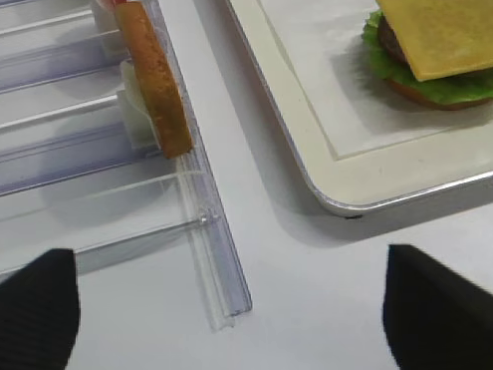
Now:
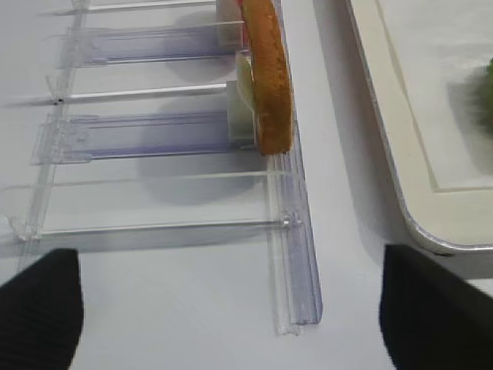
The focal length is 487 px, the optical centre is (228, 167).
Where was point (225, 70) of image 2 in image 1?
[117, 80]
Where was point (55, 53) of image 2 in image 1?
out of view
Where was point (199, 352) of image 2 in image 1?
[140, 369]
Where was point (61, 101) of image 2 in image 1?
out of view
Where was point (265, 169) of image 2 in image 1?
[174, 171]
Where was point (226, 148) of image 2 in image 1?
[131, 158]
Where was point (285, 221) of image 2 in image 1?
[203, 219]
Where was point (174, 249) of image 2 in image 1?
[96, 272]
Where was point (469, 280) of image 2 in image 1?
[380, 236]
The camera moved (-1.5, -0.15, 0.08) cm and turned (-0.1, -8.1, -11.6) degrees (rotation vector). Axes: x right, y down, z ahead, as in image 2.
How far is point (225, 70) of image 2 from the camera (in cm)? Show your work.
In image 1: (117, 80)
Lens distortion: small
With the camera's turn undone = (117, 80) rotated by (0.1, 8.1, 11.6) degrees = (206, 68)
Parallax in x = 206 - 225 = -19 px
Pixels from centre = 206 - 228 = -22 px
Depth = (focal length * move right - pixels from centre * move ahead) / parallax = (487 * (-1.5) - (-22) * 0.08) / (-19) = (-730.5 - (-1.76)) / (-19) = -728.74 / (-19) = 38.4 cm
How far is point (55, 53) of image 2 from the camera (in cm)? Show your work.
In image 1: out of view, so can't triangulate
Depth by eye ~ 41.5 cm
